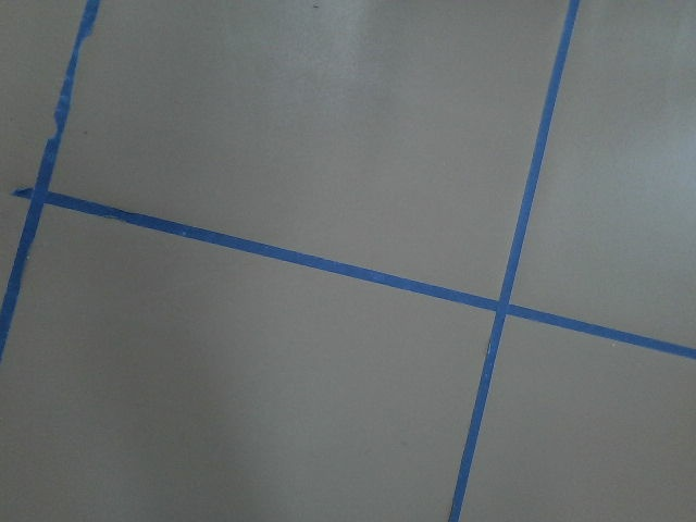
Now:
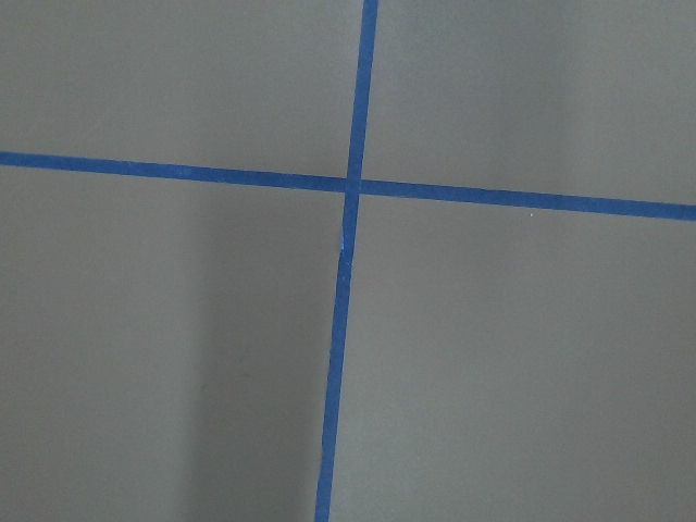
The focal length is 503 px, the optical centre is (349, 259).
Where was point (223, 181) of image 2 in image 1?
[408, 289]
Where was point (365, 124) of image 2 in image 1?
[518, 264]
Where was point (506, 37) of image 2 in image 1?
[615, 221]
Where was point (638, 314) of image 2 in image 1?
[665, 419]
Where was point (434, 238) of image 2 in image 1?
[551, 353]
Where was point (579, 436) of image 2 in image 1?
[620, 499]
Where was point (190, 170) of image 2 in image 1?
[384, 276]
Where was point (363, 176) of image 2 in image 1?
[511, 302]
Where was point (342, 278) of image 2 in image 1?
[485, 375]
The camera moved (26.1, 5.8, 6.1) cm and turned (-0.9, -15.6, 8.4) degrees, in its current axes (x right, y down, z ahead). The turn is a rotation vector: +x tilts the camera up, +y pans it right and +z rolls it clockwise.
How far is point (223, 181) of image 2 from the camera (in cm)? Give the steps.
Same point in image 1: (408, 289)
Lens distortion: small
Without the rotation = (408, 289) rotated by (0.9, 15.6, -8.4) degrees = (558, 263)
Shift in x = 558 − 223 = 335 px
Pixels from centre = 558 − 349 = 209 px
Depth = (focal length × move right − pixels from centre × move ahead) ÷ shift = (503 × 26.1 − 209 × 6.1) ÷ 335 = (13128.3 − 1274.9) ÷ 335 = 11853.4 ÷ 335 = 35.4 cm
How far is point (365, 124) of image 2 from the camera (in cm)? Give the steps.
Same point in image 1: (518, 264)
Lens distortion: small
Without the rotation = (518, 264) rotated by (0.9, 15.6, -8.4) degrees = (688, 217)
Shift in x = 688 − 365 = 323 px
Pixels from centre = 688 − 349 = 339 px
Depth = (focal length × move right − pixels from centre × move ahead) ÷ shift = (503 × 26.1 − 339 × 6.1) ÷ 323 = (13128.3 − 2067.9) ÷ 323 = 11060.4 ÷ 323 = 34.2 cm
